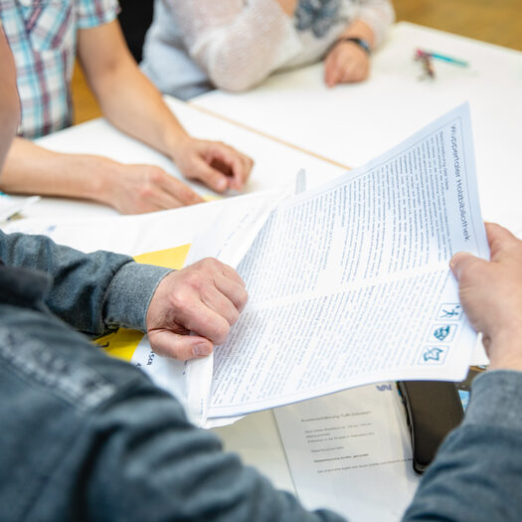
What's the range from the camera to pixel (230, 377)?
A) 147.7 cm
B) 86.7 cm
B
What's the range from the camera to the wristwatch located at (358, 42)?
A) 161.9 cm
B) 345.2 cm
A
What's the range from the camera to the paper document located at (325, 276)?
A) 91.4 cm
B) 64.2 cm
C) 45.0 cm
A
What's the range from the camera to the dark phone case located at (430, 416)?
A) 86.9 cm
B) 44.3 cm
A
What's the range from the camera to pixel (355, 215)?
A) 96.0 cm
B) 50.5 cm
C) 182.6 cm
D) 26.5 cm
A
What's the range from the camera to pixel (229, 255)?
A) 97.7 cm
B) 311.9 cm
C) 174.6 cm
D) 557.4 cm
A
